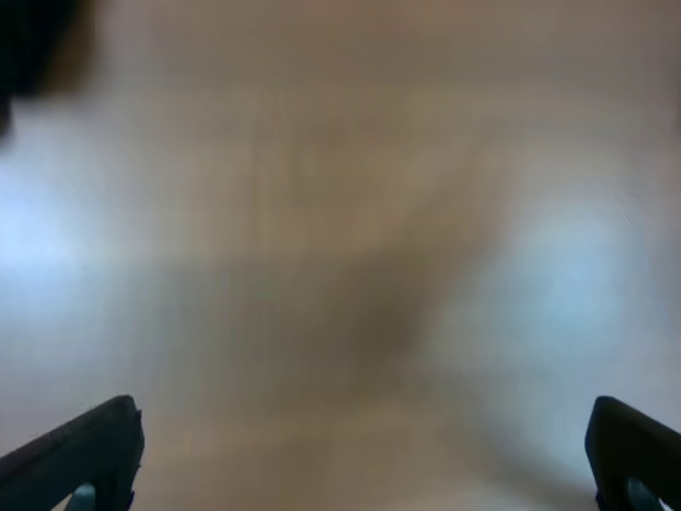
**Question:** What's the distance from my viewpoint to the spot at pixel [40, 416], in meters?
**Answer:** Around 0.348 m

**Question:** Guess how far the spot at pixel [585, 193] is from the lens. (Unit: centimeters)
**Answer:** Around 43.6 cm

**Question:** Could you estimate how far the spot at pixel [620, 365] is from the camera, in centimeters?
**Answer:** Around 43.0 cm

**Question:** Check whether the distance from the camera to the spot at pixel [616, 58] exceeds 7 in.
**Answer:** Yes

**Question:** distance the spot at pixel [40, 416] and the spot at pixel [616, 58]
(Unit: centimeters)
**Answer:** Around 60.6 cm

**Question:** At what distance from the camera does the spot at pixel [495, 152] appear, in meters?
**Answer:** Around 0.423 m

